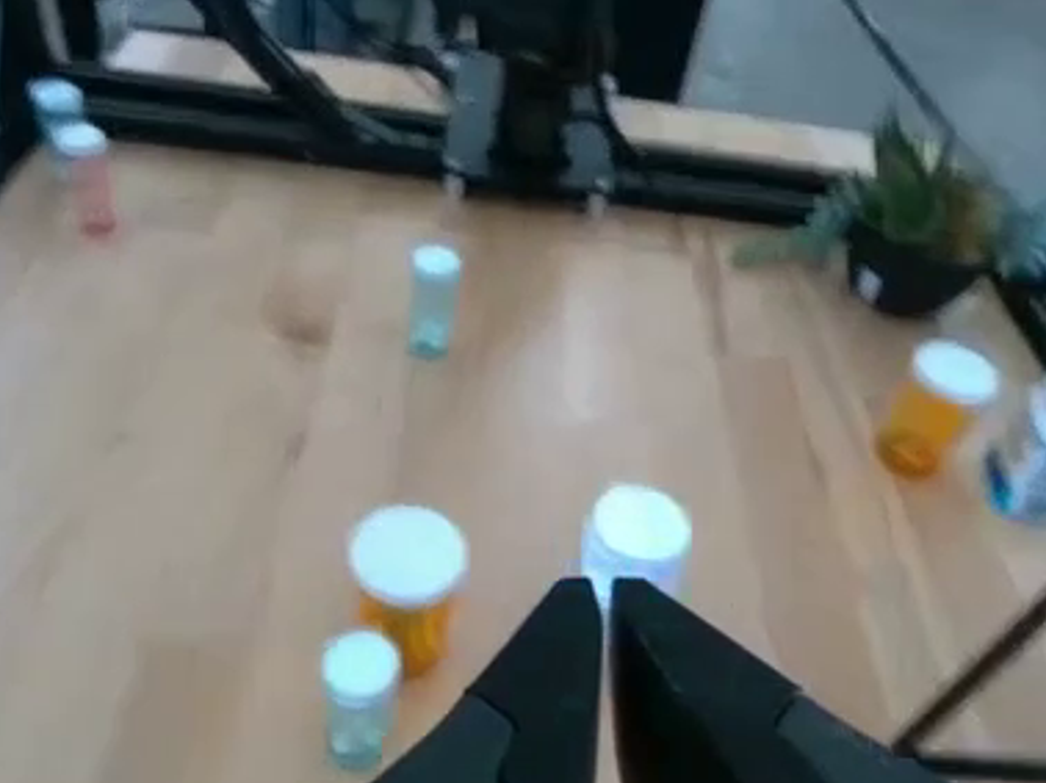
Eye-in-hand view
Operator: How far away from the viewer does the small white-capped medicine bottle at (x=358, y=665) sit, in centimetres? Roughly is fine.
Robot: 31 centimetres, roughly.
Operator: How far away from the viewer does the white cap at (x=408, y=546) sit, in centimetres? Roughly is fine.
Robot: 35 centimetres, roughly.
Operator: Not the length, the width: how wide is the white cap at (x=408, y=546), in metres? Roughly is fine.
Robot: Approximately 0.04 metres.
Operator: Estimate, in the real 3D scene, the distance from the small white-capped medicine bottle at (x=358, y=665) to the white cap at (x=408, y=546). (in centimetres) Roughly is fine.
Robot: Around 5 centimetres.
